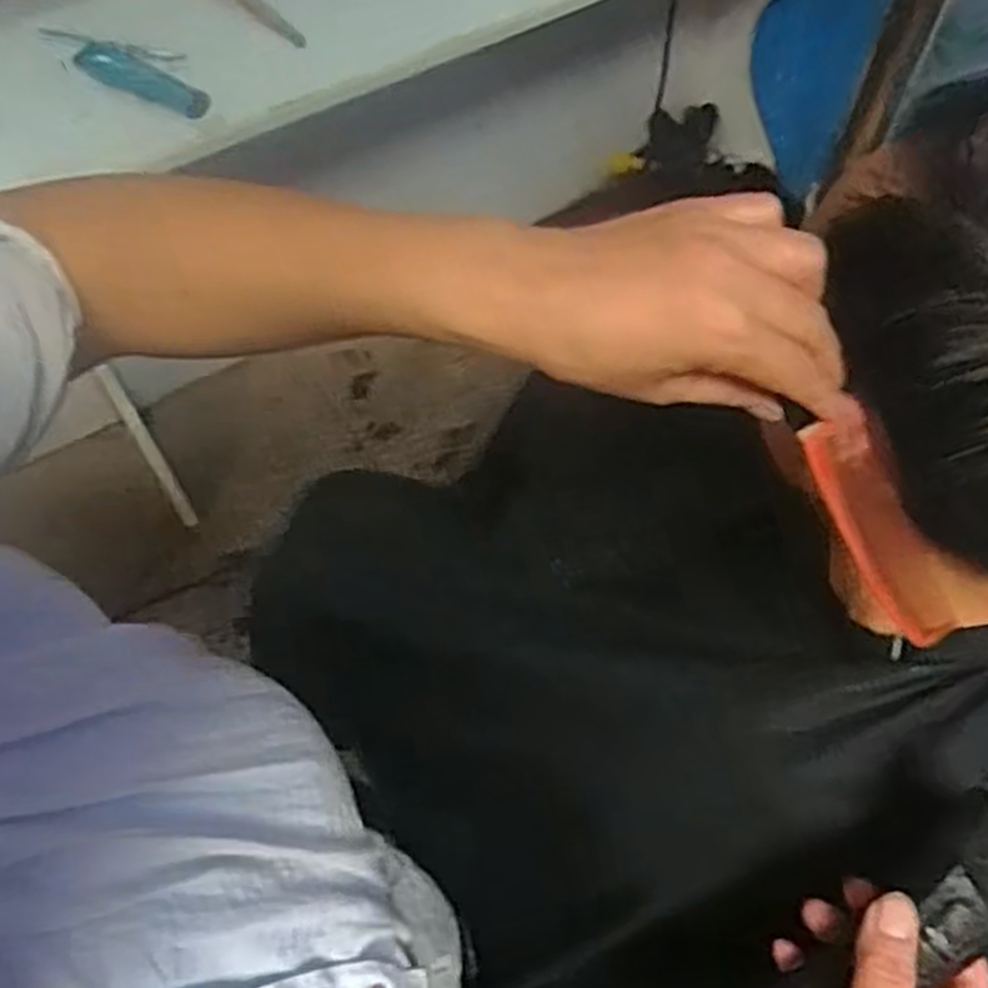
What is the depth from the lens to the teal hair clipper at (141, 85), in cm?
97.4
